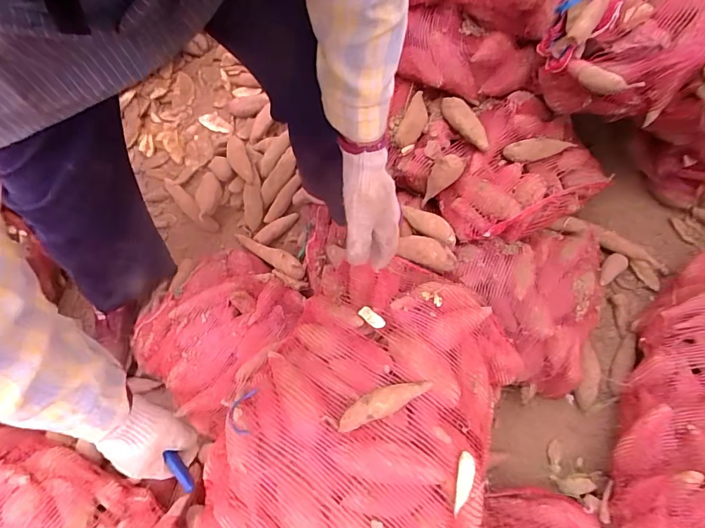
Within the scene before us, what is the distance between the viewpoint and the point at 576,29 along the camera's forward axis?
0.743 metres

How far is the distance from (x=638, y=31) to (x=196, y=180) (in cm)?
96.9

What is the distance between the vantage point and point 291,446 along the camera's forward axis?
62.1cm

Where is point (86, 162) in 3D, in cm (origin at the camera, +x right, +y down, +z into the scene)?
(-37.5, -14.3, 59.0)

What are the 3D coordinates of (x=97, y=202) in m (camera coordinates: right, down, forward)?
(-0.401, -0.096, 0.657)

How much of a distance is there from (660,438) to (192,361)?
83.4 centimetres

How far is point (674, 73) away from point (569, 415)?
0.659 meters

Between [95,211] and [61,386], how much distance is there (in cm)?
39.9

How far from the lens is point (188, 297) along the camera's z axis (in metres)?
0.852

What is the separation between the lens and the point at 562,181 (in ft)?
2.742

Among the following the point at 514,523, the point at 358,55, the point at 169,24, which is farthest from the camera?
the point at 514,523

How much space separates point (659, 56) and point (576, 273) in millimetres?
396

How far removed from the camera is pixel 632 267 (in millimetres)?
927

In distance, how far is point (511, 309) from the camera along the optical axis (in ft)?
2.688

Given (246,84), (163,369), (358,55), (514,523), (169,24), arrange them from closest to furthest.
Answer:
(358,55), (169,24), (514,523), (163,369), (246,84)

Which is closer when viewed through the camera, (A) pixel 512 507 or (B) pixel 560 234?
(A) pixel 512 507

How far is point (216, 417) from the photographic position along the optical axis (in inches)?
29.57

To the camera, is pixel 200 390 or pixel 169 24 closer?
pixel 169 24

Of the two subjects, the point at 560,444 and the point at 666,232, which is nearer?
the point at 560,444

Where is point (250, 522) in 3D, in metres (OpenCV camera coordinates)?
(-0.146, 0.370, 0.600)

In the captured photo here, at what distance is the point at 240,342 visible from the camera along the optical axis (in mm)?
797

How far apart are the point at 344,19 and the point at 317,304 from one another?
505mm

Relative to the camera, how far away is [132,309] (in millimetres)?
940
